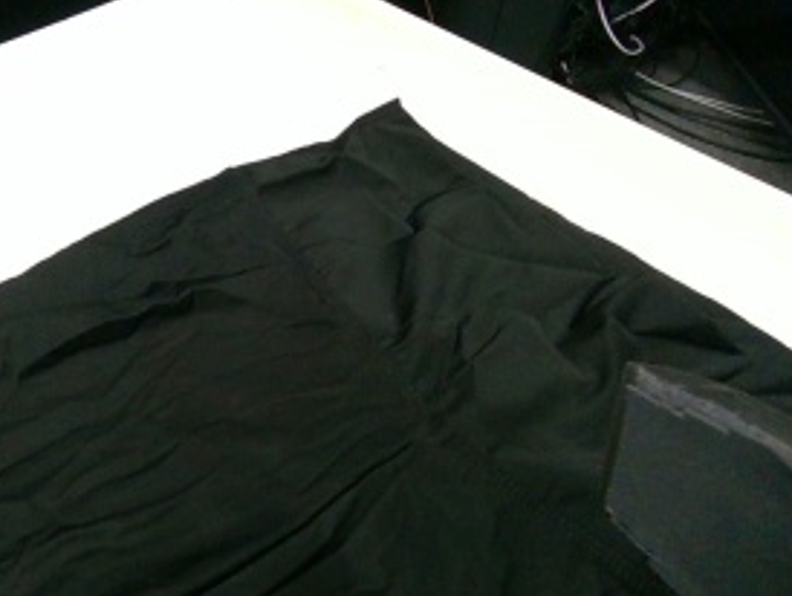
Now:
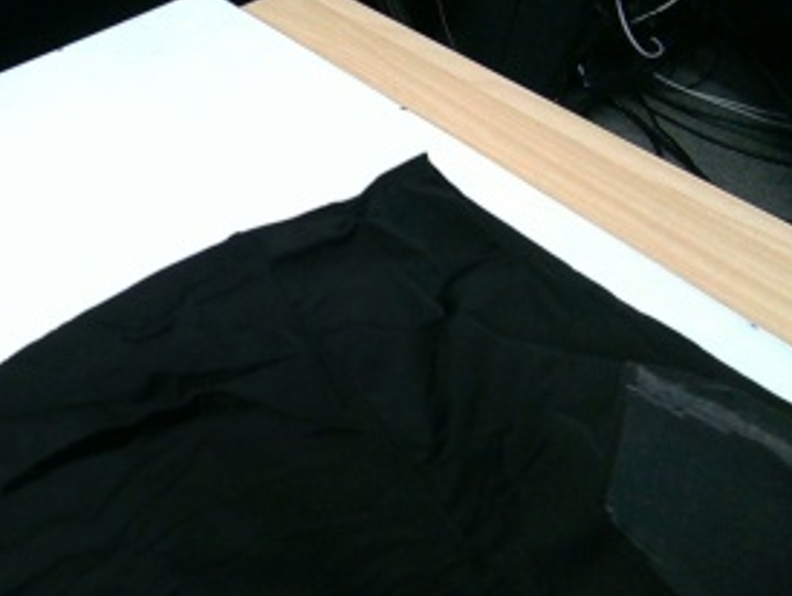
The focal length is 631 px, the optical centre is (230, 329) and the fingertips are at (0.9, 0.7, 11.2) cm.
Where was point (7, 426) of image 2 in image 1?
[24, 324]
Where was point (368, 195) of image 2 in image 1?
[346, 134]
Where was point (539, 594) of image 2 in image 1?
[487, 443]
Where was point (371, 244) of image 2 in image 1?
[348, 175]
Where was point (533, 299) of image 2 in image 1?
[492, 220]
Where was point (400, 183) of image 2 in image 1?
[374, 124]
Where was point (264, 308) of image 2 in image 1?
[252, 225]
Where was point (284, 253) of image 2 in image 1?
[271, 181]
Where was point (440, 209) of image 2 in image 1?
[411, 146]
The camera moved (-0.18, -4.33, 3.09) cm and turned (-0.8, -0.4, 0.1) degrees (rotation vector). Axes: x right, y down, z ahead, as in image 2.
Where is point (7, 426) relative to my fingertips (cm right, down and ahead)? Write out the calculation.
Same point in image 1: (24, 324)
Lens distortion: small
Corrected for the turn = (24, 324) rotated by (0.8, 0.4, -0.1) degrees = (29, 316)
Shift in y = 316 − 426 = -110 px
Pixels from centre = 316 − 329 = -13 px
Depth = (focal length × move down − pixels from centre × move ahead) ÷ shift = (631 × (-4.33) − (-13) × 3.09) ÷ (-110) = (-2732.23 − (-40.17)) ÷ (-110) = -2692.06 ÷ (-110) = 24.5 cm
Right of the camera = (x − centre x) × depth ÷ focal length = (7 − 230) × 24.5 ÷ 631 = -8.7 cm
Down from the camera = (y − centre y) × depth ÷ focal length = (426 − 329) × 24.5 ÷ 631 = 3.8 cm
From the fingertips = (right, down, depth) − fingertips = (-8.7, 3.8, 24.5) − (0.9, 0.7, 11.2) = (-9.6, 3.1, 13.3) cm
Would closing now pinch that exact spot? no
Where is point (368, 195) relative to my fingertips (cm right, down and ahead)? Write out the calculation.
Same point in image 1: (346, 134)
Lens distortion: small
Corrected for the turn = (346, 134) rotated by (0.8, 0.4, -0.1) degrees = (351, 124)
Shift in y = 124 − 195 = -71 px
Pixels from centre = 124 − 329 = -205 px
Depth = (focal length × move down − pixels from centre × move ahead) ÷ shift = (631 × (-4.33) − (-205) × 3.09) ÷ (-71) = (-2732.23 − (-633.45)) ÷ (-71) = -2098.78 ÷ (-71) = 29.6 cm
Right of the camera = (x − centre x) × depth ÷ focal length = (368 − 230) × 29.6 ÷ 631 = 6.5 cm
Down from the camera = (y − centre y) × depth ÷ focal length = (195 − 329) × 29.6 ÷ 631 = -6.3 cm
From the fingertips = (right, down, depth) − fingertips = (6.5, -6.3, 29.6) − (0.9, 0.7, 11.2) = (5.6, -7.0, 18.4) cm
Would closing now pinch that exact spot? no
